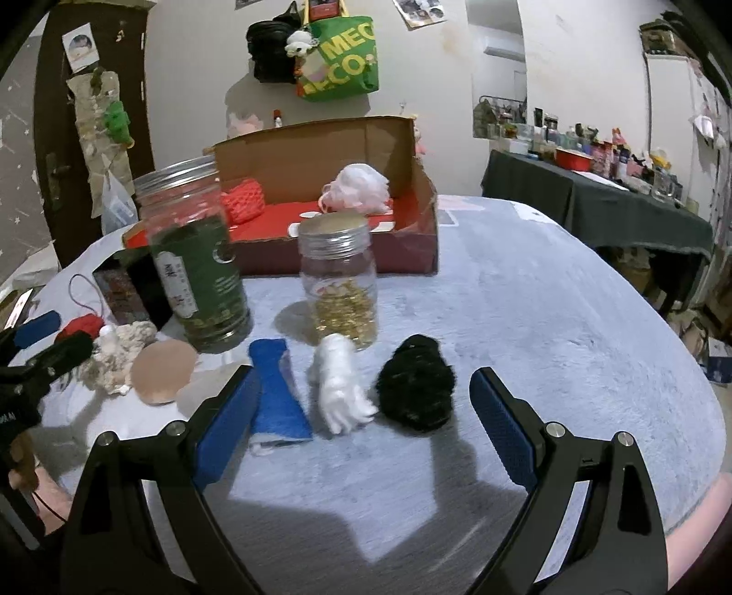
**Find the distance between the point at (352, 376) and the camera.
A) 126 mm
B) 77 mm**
A

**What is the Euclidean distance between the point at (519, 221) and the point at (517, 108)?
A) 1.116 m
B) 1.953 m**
A

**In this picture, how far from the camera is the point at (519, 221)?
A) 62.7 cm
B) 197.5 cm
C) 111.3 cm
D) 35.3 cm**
D

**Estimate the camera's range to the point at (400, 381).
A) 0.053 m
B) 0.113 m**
B

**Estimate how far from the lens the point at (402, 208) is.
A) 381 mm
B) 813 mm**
A

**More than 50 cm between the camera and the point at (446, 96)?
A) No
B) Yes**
B

